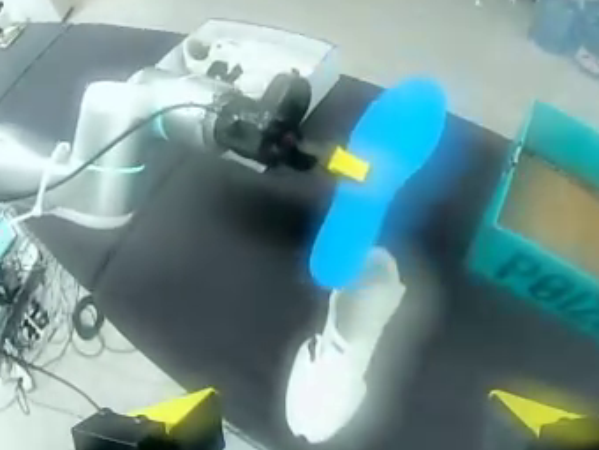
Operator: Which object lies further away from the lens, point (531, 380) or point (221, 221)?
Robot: point (221, 221)
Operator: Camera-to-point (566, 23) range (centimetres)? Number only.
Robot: 158
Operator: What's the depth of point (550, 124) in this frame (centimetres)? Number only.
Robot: 53
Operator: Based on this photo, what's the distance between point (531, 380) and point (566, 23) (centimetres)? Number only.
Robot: 223
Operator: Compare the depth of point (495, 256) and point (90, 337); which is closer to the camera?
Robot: point (495, 256)
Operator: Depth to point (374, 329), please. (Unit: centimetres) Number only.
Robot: 45
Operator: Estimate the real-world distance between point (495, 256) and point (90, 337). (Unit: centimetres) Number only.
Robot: 165
